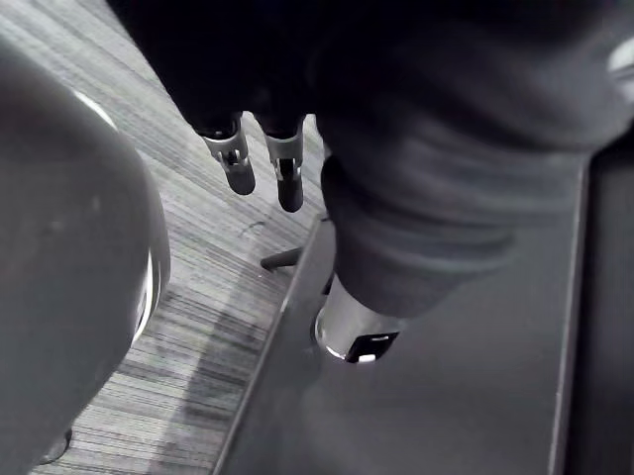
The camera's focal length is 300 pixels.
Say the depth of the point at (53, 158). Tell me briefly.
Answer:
The point at (53, 158) has a depth from the camera of 9.4 centimeters.
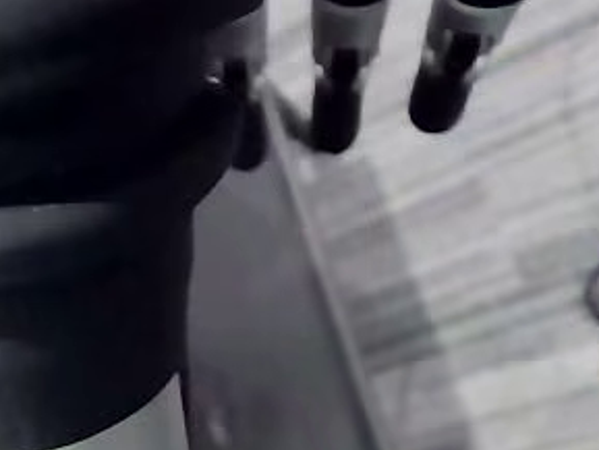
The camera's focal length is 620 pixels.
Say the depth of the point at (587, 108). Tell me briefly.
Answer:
The point at (587, 108) has a depth from the camera of 58.4 centimeters.
